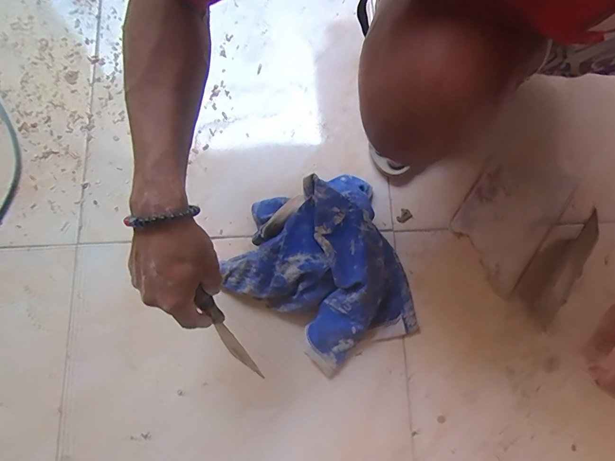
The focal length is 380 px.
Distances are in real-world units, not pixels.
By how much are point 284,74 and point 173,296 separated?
0.453 m

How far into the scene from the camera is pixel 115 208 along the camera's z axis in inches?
23.58

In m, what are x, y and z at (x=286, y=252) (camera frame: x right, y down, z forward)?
(-0.027, 0.029, 0.506)

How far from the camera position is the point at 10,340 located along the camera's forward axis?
563 mm

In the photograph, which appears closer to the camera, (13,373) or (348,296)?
(348,296)

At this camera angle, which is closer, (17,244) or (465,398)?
(465,398)

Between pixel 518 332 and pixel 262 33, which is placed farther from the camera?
pixel 262 33

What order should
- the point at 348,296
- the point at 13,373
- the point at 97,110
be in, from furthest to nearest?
the point at 97,110, the point at 13,373, the point at 348,296

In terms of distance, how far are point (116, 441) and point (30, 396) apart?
0.144 meters

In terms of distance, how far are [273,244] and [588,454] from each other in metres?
0.504

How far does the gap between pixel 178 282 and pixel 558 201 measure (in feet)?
1.844

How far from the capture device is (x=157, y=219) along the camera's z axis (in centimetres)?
32.5

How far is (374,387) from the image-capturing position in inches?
21.23

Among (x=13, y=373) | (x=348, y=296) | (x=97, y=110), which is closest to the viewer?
(x=348, y=296)

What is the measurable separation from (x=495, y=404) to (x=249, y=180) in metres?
0.485

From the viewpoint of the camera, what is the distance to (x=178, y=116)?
1.129 ft

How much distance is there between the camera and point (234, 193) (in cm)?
60.4

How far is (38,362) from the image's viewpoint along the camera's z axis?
0.555 m

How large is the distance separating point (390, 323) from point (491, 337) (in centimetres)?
14.6

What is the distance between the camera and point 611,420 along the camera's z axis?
0.513 m

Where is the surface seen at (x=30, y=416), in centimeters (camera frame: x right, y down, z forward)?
(-39.5, 26.5, 54.0)

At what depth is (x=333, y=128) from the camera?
621 millimetres

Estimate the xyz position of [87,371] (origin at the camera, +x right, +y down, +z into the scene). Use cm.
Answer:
(-32.0, 20.5, 55.1)
